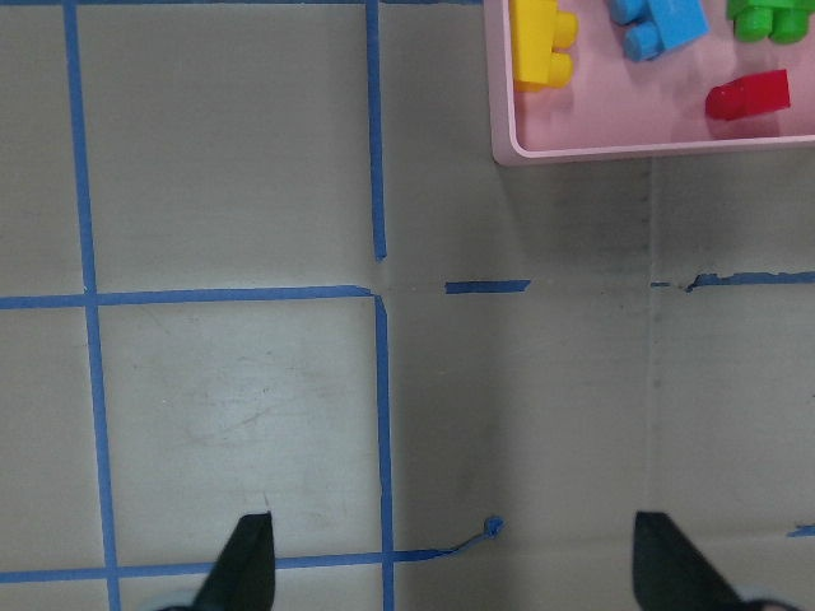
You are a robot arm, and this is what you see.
[request] After trading the spots of the red block at column 754, row 94 and the yellow block at column 544, row 28, which way would the yellow block at column 544, row 28 have moved in the picture, left or right?
[reply] right
[request] To push the red block at column 754, row 94 away from the yellow block at column 544, row 28, should I put my hand on the right or left side of the red block at column 754, row 94, as seen from the camera?
[reply] left
